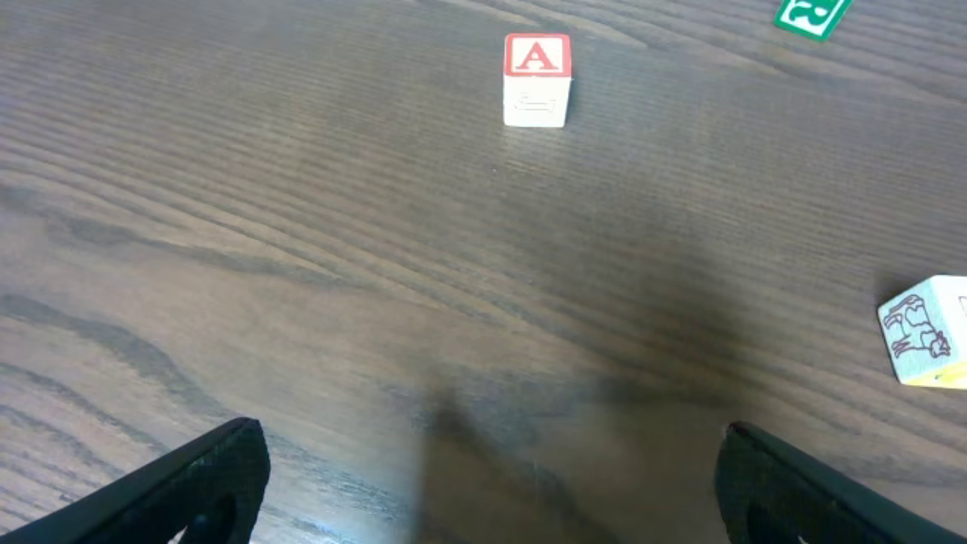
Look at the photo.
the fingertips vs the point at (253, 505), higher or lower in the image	higher
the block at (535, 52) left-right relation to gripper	right
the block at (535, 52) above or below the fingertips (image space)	above
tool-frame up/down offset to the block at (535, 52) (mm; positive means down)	-64
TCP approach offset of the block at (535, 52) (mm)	173
